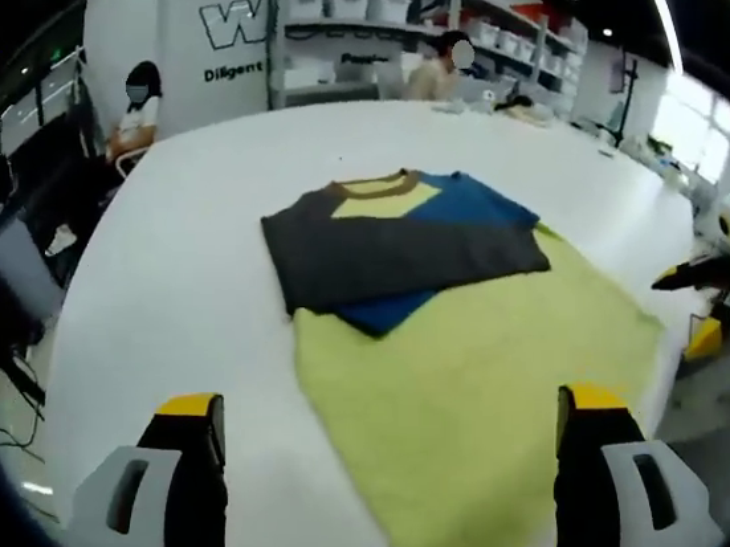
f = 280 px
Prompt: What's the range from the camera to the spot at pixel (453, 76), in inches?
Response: Looks like 43.2 in.

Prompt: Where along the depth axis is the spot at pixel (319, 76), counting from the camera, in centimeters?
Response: About 181.6 cm from the camera.

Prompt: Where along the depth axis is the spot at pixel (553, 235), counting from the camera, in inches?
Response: The camera is 12.5 in from the spot at pixel (553, 235).

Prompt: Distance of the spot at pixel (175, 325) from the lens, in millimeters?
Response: Depth: 208 mm.

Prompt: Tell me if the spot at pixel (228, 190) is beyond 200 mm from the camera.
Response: Yep

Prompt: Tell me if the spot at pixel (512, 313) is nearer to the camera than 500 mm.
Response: Yep

